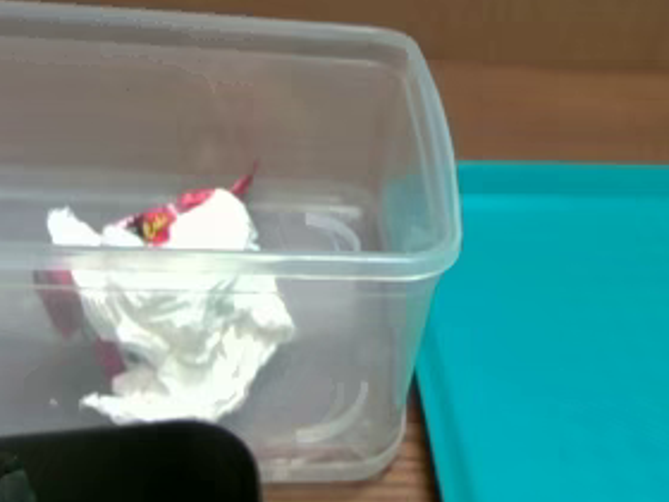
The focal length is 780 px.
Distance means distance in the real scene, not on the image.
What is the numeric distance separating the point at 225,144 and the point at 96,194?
0.074 metres

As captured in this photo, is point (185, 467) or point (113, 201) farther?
point (113, 201)

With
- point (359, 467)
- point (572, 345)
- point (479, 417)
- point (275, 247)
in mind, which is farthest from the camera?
point (275, 247)

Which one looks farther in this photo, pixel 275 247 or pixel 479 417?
pixel 275 247

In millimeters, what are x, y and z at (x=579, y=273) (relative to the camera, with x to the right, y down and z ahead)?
(127, 12, 392)

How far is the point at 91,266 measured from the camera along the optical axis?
22.3 centimetres

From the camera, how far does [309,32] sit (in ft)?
1.187

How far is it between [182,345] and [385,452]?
8.8 centimetres

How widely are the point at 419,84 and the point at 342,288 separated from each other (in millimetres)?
124

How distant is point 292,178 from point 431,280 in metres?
0.186

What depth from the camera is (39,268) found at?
0.727 ft

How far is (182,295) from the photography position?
0.770 feet

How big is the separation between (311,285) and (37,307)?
80 millimetres

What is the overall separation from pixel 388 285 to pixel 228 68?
18.3 centimetres

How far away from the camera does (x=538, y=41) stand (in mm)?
604

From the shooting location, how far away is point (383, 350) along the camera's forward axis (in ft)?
0.823

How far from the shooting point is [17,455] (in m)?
0.245

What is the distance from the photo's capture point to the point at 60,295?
0.234 meters

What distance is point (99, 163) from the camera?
16.00 inches

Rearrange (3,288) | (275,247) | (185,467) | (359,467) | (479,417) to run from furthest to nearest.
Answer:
(275,247) → (479,417) → (359,467) → (185,467) → (3,288)

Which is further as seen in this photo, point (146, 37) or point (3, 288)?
point (146, 37)

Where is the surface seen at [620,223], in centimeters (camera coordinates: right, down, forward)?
(16.4, -1.6, 43.0)

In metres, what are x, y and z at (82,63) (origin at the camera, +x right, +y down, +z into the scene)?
(-0.117, -0.088, 0.373)
